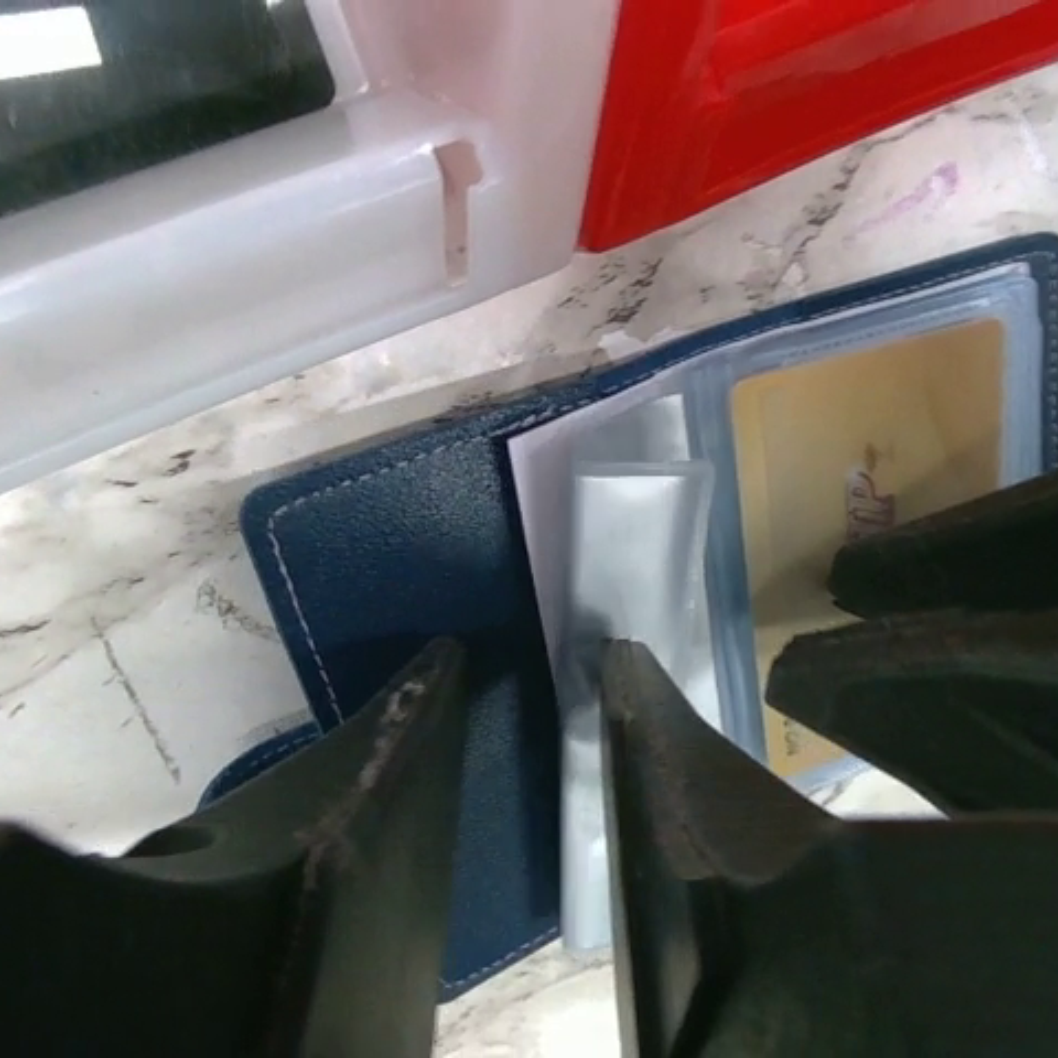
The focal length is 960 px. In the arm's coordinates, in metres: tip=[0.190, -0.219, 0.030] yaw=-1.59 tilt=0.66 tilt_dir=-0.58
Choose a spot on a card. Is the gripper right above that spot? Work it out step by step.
Card: at (865, 428)
Going straight down, the gripper lands at: (513, 631)
Gap right in the image ≈ 0.066 m
Gap up in the image ≈ 0.030 m
Image right, in the arm's axes = (cos(yaw), sin(yaw)) = (cos(-1.59), sin(-1.59)) = (-0.019, -1.000)
Image up, in the arm's axes = (-sin(yaw), cos(yaw)) = (1.000, -0.019)
Move = gap right · image right + gap up · image up = 0.066 · (-0.019, -1.000) + 0.030 · (1.000, -0.019) = (0.029, -0.067) m
New position = tip + move = (0.190, -0.219) + (0.029, -0.067) = (0.219, -0.286) m
Length of the move = √(0.029² + (-0.067)²) = 0.073 m
Lined up (within 0.02 m)? 0.073 ≥ 0.02, so no
